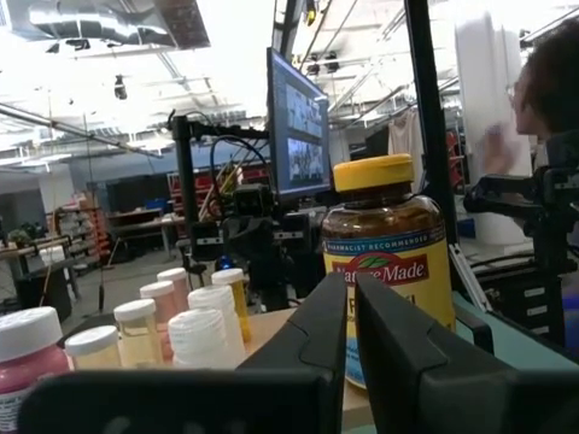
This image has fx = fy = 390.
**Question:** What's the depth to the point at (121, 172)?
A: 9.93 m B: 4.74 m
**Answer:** B

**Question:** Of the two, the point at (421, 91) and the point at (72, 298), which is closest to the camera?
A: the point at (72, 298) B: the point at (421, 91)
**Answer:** B

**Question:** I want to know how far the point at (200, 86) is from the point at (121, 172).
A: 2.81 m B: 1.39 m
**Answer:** B

